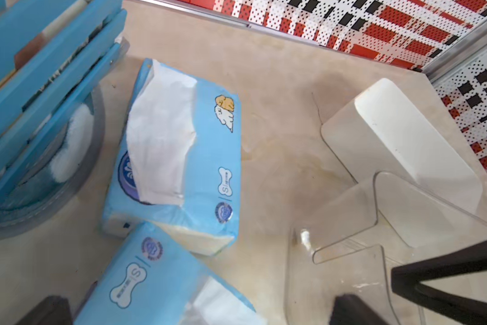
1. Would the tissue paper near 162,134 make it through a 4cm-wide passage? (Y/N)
N.
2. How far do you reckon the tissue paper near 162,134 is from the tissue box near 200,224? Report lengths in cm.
7.0cm.
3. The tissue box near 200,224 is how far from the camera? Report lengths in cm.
21.4cm.
